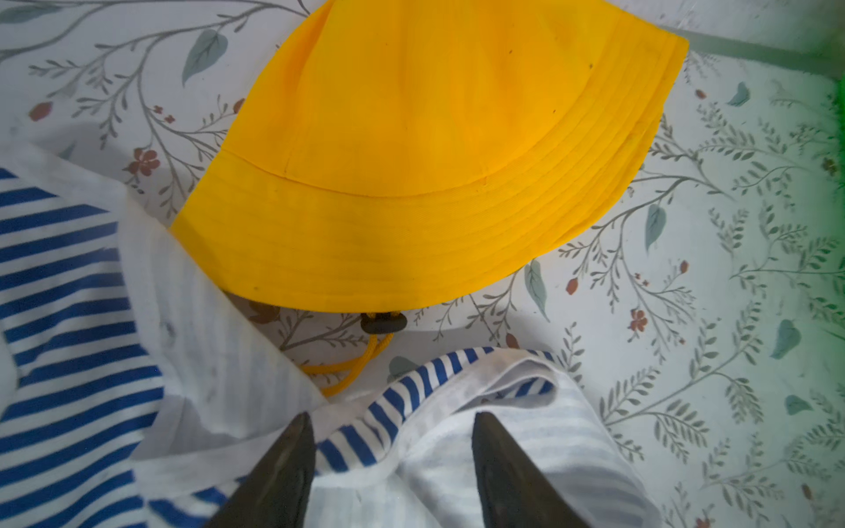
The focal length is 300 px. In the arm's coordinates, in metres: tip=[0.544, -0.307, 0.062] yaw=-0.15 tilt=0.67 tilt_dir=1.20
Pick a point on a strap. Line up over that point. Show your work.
Strap: pixel (398, 402)
Going straight down, the gripper lands at: (393, 403)
Offset right in the picture ≈ 0.002 m
Offset up in the picture ≈ 0.000 m
Picture right, in the arm's axes = (cos(yaw), sin(yaw)) = (cos(-0.15), sin(-0.15)) = (0.989, -0.149)
Picture up, in the arm's axes = (-sin(yaw), cos(yaw)) = (0.149, 0.989)
Move = offset right * picture right + offset up * picture up = 0.002 * (0.989, -0.149) + 0.000 * (0.149, 0.989) = (0.002, 0.000) m
Target = tip + move = (0.544, -0.307) + (0.002, 0.000) = (0.546, -0.307) m
Length of the move = sqrt(0.002^2 + 0.000^2) = 0.002 m
Already lined up (within 0.02 m)? 0.002 < 0.02, so yes
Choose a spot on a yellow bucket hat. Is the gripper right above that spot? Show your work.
Yellow bucket hat: pixel (435, 160)
Going straight down, the gripper lands at: (393, 403)
Offset right in the picture ≈ 0.020 m
Offset up in the picture ≈ 0.104 m
Picture right, in the arm's axes = (cos(yaw), sin(yaw)) = (cos(-0.15), sin(-0.15)) = (0.989, -0.149)
Picture up, in the arm's axes = (-sin(yaw), cos(yaw)) = (0.149, 0.989)
Move = offset right * picture right + offset up * picture up = 0.020 * (0.989, -0.149) + 0.104 * (0.149, 0.989) = (0.035, 0.100) m
Target = tip + move = (0.544, -0.307) + (0.035, 0.100) = (0.579, -0.207) m
Length of the move = sqrt(0.035^2 + 0.100^2) = 0.106 m
Lined up (within 0.02 m)? 0.106 >= 0.02, so no
